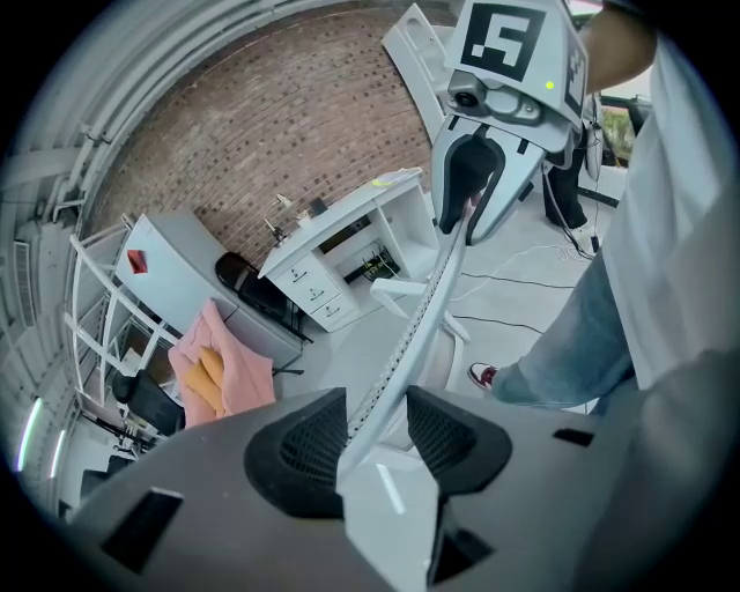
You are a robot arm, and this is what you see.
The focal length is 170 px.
the surface at <272, 214>–the surface at <474, 265> distance: 162.1 cm
depth at the surface at <374, 190>: 102.0 cm
range to the surface at <283, 237>: 119.2 cm
the surface at <230, 309> vs the surface at <450, 417> nearer camera: the surface at <450, 417>
